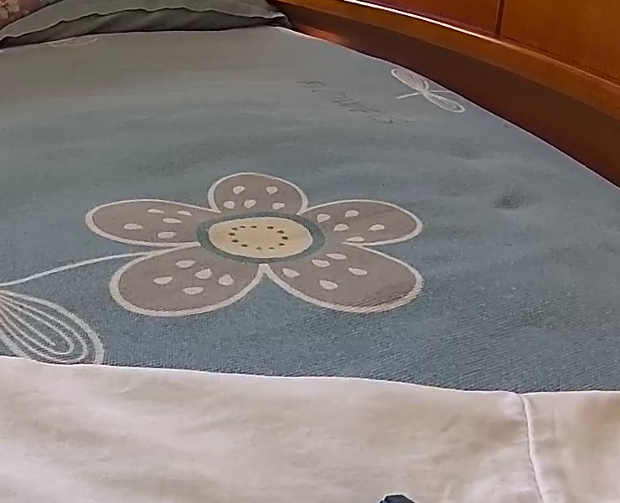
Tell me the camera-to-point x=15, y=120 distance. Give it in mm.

410 millimeters

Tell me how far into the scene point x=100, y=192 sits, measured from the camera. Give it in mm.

310 millimeters

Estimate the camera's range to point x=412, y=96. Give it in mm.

545 millimeters

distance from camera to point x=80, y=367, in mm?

179 millimeters

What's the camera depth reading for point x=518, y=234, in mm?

312 millimeters

